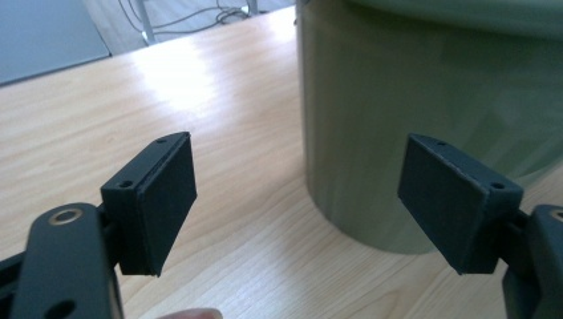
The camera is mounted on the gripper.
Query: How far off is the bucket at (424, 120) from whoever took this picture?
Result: Approximately 0.127m.
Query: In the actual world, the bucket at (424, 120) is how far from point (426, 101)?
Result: Approximately 0.009m.
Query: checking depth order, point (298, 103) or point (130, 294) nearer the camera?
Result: Point (130, 294).
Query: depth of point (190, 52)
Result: Approximately 0.469m.
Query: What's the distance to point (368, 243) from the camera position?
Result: Approximately 0.235m.
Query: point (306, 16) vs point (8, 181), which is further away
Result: Point (8, 181).
